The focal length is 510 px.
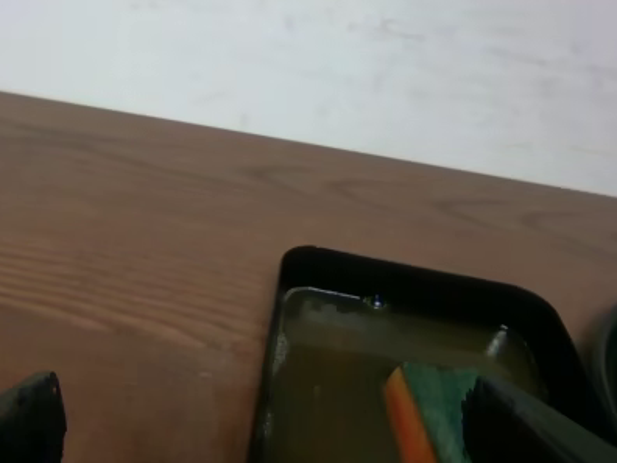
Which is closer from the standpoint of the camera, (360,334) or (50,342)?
(50,342)

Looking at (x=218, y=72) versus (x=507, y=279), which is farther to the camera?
(x=218, y=72)

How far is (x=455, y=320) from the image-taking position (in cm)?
37.7

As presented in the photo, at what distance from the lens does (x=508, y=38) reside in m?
0.535

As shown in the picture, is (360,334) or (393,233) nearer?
(360,334)

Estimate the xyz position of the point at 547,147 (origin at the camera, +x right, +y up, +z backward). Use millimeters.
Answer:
(274, 97, -603)

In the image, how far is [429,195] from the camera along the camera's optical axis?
1.801 feet

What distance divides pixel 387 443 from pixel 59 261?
9.82 inches

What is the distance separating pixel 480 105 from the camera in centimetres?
57.5

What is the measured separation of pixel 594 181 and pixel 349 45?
0.338 m

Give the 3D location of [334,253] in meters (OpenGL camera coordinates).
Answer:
(0.017, -0.015, -0.354)

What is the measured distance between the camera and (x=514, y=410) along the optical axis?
0.081 metres

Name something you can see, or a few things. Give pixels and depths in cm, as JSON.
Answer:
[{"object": "sponge", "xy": [433, 417], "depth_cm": 27.3}, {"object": "tray", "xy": [613, 384], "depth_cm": 35.1}, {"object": "basin", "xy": [418, 270], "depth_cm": 36.0}]

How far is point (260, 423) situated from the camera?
27.1 cm

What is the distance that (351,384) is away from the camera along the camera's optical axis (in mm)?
309

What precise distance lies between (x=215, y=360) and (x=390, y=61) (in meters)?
0.385

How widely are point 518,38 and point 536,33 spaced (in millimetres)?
18

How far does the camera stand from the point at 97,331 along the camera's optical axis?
0.304 metres
